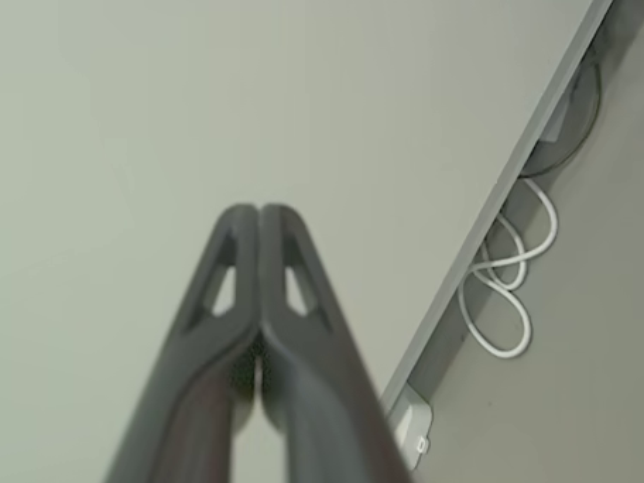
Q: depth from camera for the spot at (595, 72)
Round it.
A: 79 cm.
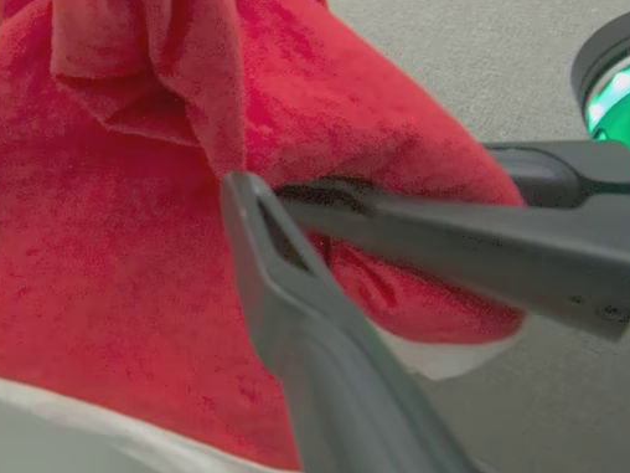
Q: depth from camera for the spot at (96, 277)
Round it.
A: 15 cm.
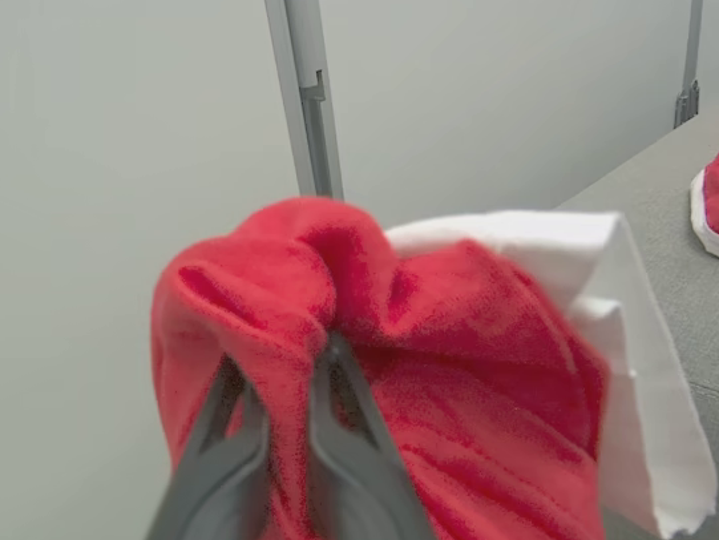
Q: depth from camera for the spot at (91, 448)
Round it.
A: 61 cm.
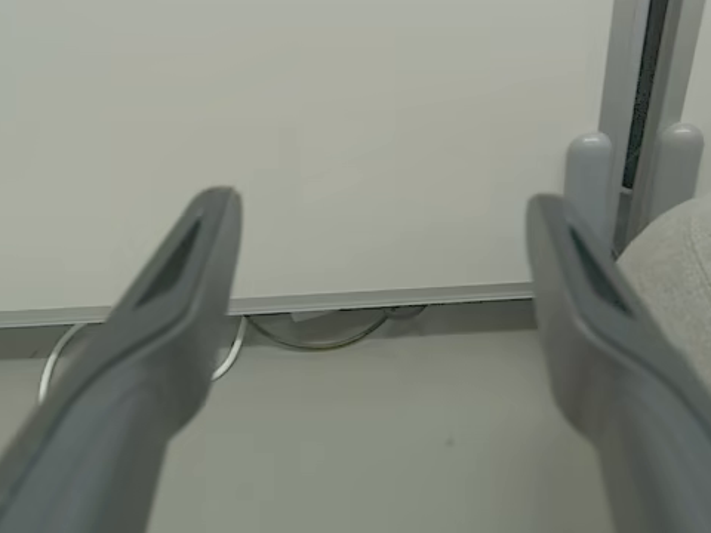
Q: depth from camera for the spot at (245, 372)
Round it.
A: 75 cm.
